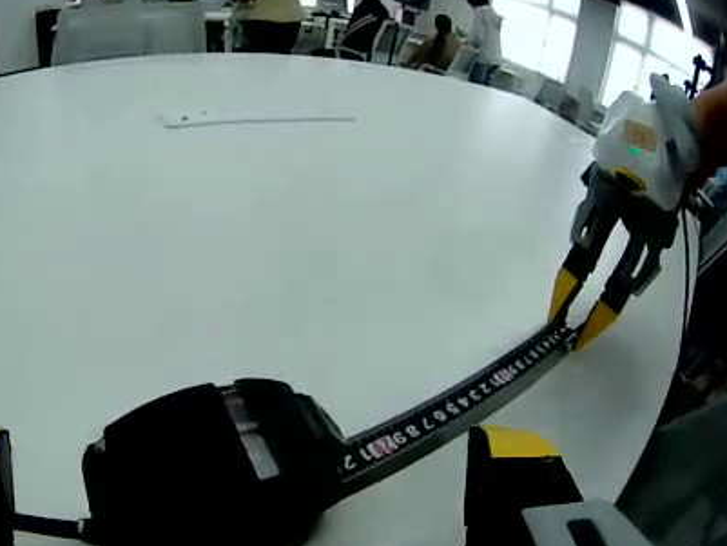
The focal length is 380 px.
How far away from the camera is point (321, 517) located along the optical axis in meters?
0.150

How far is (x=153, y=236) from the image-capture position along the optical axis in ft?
0.843

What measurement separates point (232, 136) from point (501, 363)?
1.244ft

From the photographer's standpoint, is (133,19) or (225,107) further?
(133,19)

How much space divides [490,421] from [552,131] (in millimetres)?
944

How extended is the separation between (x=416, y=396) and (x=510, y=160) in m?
0.498

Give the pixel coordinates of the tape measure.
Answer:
[205, 492]

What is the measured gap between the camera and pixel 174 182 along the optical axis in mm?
319

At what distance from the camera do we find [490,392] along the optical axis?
0.732 ft

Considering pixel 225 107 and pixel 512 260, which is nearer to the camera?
pixel 512 260

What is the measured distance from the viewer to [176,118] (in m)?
0.437

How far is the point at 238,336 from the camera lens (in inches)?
8.42

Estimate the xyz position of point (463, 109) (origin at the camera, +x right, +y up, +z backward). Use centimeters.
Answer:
(24.3, 35.5, -79.8)

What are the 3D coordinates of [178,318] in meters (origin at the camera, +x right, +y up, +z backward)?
(-0.110, -0.029, -0.210)

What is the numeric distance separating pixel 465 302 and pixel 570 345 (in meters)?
0.101

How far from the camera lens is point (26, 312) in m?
0.172

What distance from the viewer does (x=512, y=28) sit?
5264mm

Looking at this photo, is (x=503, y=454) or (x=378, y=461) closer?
(x=503, y=454)
